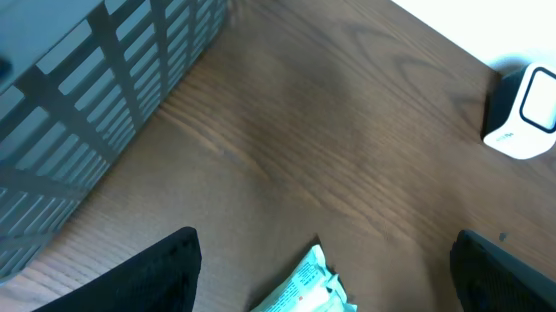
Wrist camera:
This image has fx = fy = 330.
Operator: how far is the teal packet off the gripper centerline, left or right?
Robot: The side offset from the fingertips to the teal packet works out to 10 mm left.
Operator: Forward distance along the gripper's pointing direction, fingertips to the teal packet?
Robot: The along-axis distance from the fingertips to the teal packet works out to 155 mm.
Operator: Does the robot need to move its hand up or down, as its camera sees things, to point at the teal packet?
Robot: To face the teal packet head-on, the arm should shift in its camera frame down.
